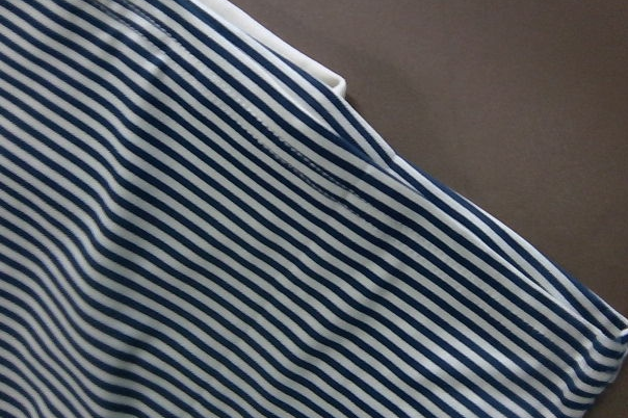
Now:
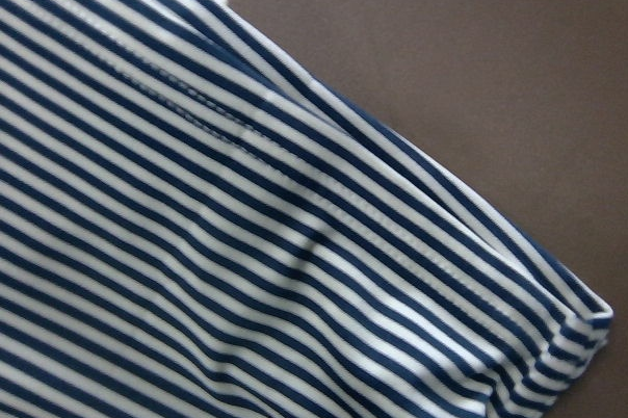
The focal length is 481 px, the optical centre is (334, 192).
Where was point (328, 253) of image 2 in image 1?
[403, 285]
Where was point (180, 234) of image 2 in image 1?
[292, 260]
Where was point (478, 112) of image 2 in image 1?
[526, 181]
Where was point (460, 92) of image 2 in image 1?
[512, 163]
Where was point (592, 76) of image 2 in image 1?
[622, 157]
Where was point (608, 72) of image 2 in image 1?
out of view
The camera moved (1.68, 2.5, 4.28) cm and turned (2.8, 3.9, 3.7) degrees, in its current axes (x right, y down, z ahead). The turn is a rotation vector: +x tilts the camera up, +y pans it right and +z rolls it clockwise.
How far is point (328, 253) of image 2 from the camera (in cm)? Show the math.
In image 1: (403, 285)
Lens distortion: small
Corrected for the turn = (403, 285) rotated by (-2.8, -3.9, -3.7) degrees = (377, 305)
Disparity in y = 305 - 253 = 52 px
Pixels from centre = 305 - 192 = 113 px
Depth = (focal length * move down - pixels from centre * move ahead) / disparity = (481 * 2.5 - 113 * 4.28) / 52 = (1202.5 - 483.64) / 52 = 718.86 / 52 = 13.8 cm
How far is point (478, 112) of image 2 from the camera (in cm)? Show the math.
In image 1: (526, 181)
Lens distortion: small
Corrected for the turn = (526, 181) rotated by (-2.8, -3.9, -3.7) degrees = (489, 193)
Disparity in y = 193 - 112 = 81 px
Pixels from centre = 193 - 192 = 1 px
Depth = (focal length * move down - pixels from centre * move ahead) / disparity = (481 * 2.5 - 1 * 4.28) / 81 = (1202.5 - 4.28) / 81 = 1198.22 / 81 = 14.8 cm
